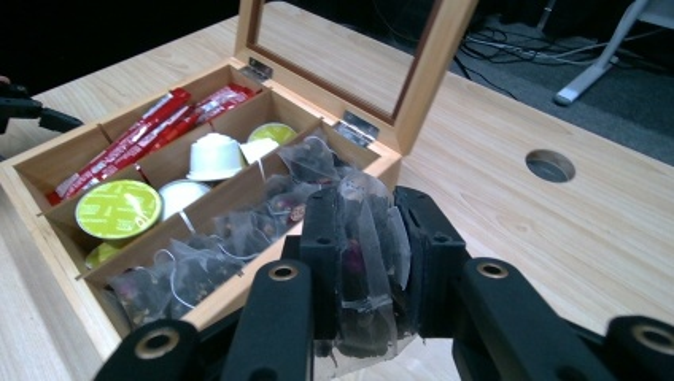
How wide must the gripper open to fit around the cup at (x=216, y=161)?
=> 3.9 cm
